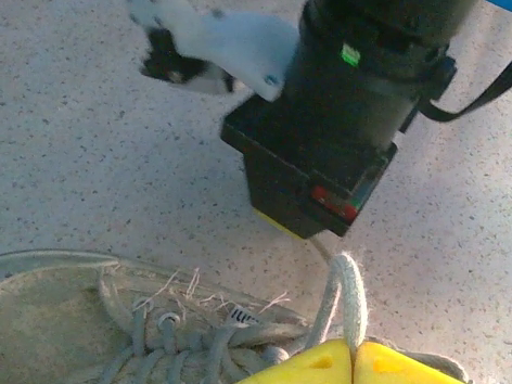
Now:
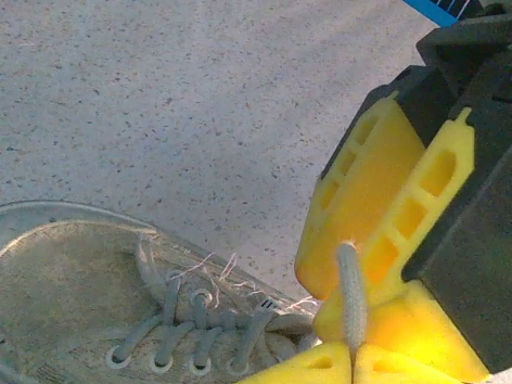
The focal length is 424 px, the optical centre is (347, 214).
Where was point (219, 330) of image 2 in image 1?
[187, 353]
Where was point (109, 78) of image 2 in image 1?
[56, 104]
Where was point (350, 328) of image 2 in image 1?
moved
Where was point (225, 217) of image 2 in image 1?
[197, 224]
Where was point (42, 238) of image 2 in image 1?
[2, 294]
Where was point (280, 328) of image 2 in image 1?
[242, 342]
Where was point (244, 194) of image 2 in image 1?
[213, 196]
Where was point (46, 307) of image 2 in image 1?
[22, 359]
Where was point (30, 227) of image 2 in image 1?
out of view
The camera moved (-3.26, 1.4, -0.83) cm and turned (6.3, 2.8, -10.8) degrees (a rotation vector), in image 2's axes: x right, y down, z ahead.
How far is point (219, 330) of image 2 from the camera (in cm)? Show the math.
In image 1: (187, 353)
Lens distortion: small
Without the rotation = (187, 353) rotated by (-6.3, -2.8, 10.8) degrees = (127, 373)
Disparity in x = 127 - 219 = -92 px
Pixels from centre = 127 - 347 = -220 px
Depth = (focal length * move right - pixels from centre * move ahead) / disparity = (424 * (-3.26) - (-220) * (-0.83)) / (-92) = (-1382.24 - 182.6) / (-92) = -1564.84 / (-92) = 17.0 cm
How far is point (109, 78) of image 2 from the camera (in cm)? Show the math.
In image 1: (56, 104)
Lens distortion: small
Without the rotation = (56, 104) rotated by (-6.3, -2.8, 10.8) degrees = (56, 95)
Disparity in x = 56 - 109 = -53 px
Pixels from centre = 56 - 347 = -291 px
Depth = (focal length * move right - pixels from centre * move ahead) / disparity = (424 * (-3.26) - (-291) * (-0.83)) / (-53) = (-1382.24 - 241.53) / (-53) = -1623.77 / (-53) = 30.6 cm
